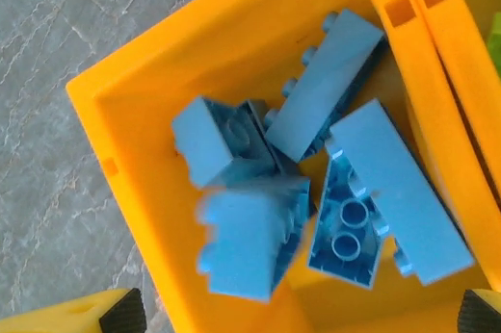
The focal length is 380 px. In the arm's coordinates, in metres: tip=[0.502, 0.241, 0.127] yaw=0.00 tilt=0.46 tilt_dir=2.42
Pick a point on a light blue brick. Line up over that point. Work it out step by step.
Light blue brick: pixel (339, 66)
Going straight down, the gripper lands at: (362, 219)
Error right in the picture ~ -0.008 m
Error up in the picture ~ 0.064 m
Picture right, in the arm's axes = (cos(yaw), sin(yaw)) = (cos(0.00), sin(0.00)) = (1.000, 0.000)
Picture up, in the arm's axes = (-sin(yaw), cos(yaw)) = (0.000, 1.000)
Move = error right * picture right + error up * picture up = -0.008 * (1.000, 0.000) + 0.064 * (0.000, 1.000) = (-0.008, 0.064) m
Goal = tip + move = (0.502, 0.241) + (-0.008, 0.064) = (0.494, 0.305) m
Length of the move = sqrt((-0.008)**2 + 0.064**2) = 0.064 m
Lined up to begin with (within 0.02 m)? 0.064 >= 0.02, so no
